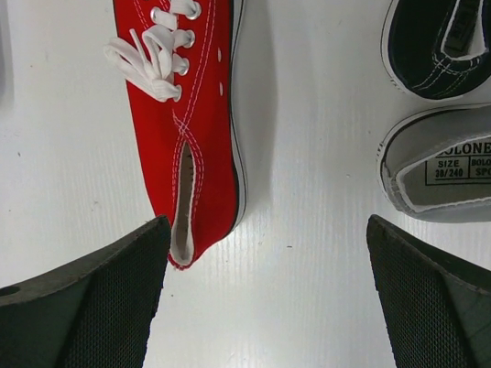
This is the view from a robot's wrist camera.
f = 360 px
Does the black sneaker at (x=461, y=5) lie to the right of the claw here? Answer yes or no.

yes

Horizontally in the photo, is the path from the red shoe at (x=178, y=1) to the black sneaker at (x=461, y=5) to the right or to the left?

right

For the grey sneaker at (x=481, y=163), the stationary target, which direction must the red shoe be moved horizontally in the image?

right

Considering only the image's vertical axis, to reach the red shoe, which way does the grey sneaker at (x=481, y=163) need to move?

up

